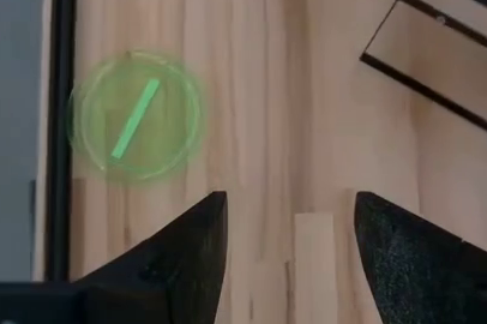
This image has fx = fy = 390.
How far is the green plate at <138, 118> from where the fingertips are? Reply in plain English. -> 36.4 centimetres in a straight line.
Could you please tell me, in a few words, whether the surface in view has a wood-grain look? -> Yes, it does.
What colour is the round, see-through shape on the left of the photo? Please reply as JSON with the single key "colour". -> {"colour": "green"}
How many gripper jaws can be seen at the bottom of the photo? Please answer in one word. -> Two
